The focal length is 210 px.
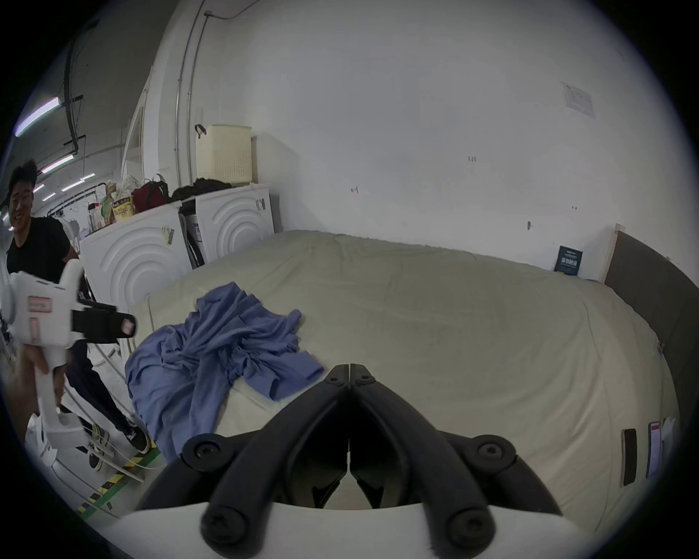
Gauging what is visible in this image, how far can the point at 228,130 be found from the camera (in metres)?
1.027

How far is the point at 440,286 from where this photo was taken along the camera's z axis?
0.603m

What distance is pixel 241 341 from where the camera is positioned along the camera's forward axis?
0.376 metres

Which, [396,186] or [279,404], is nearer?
[279,404]

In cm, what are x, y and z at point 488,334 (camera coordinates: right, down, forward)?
(31.5, 12.5, 39.0)

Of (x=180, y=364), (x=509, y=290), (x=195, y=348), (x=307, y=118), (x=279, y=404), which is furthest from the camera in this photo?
(x=307, y=118)

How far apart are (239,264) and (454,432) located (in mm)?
905

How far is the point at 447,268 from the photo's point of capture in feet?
2.363

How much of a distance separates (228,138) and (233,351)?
4.790 feet

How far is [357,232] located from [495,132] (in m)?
0.978

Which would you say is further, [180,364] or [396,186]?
[396,186]

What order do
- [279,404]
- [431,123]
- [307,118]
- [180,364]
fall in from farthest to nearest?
[307,118] > [431,123] > [180,364] > [279,404]

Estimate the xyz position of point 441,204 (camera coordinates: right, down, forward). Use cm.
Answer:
(47.0, -38.9, 95.5)

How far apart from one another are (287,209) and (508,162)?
4.717 feet

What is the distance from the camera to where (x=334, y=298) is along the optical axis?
55.6cm

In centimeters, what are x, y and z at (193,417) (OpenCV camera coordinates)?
(-25.2, 22.2, 21.8)

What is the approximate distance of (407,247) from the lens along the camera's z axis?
3.122 feet

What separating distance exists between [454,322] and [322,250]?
65.7 centimetres

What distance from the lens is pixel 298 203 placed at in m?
1.371

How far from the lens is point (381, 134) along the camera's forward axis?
0.932 metres

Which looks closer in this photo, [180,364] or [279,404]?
[279,404]

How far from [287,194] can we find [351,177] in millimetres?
530

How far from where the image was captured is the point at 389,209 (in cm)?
109.6
